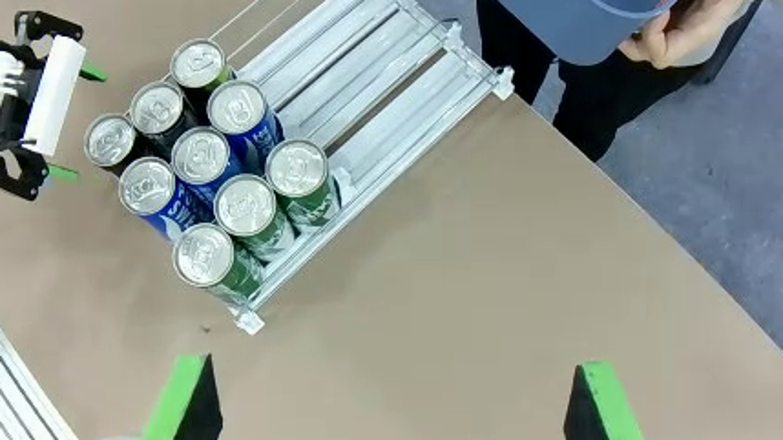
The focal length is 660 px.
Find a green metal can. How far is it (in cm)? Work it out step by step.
Location: (247, 210)
Edges: (237, 236), (274, 198)
Size in pixels = √((274 - 237)² + (236 - 198)²) = 53 px
True size ≈ 4.3 cm
Distance = focal length × true size / size in pixels = 660 × 4.3 / 53 = 53.5 cm
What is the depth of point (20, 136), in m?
0.40
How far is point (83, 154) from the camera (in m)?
0.70
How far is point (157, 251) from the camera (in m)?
0.66
